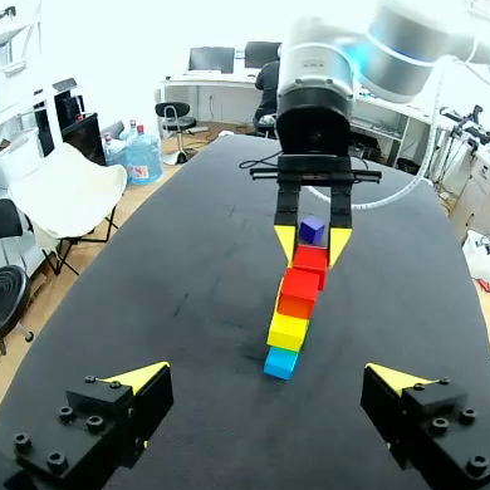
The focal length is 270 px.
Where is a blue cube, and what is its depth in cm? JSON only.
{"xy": [280, 362], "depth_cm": 26.4}
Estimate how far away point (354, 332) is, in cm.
33.1
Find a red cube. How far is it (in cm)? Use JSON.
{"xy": [310, 259], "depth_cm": 24.3}
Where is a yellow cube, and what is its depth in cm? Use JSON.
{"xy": [288, 331], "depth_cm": 22.5}
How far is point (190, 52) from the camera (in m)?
2.301
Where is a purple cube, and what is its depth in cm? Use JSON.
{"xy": [310, 230], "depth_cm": 42.3}
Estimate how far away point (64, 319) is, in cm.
29.2
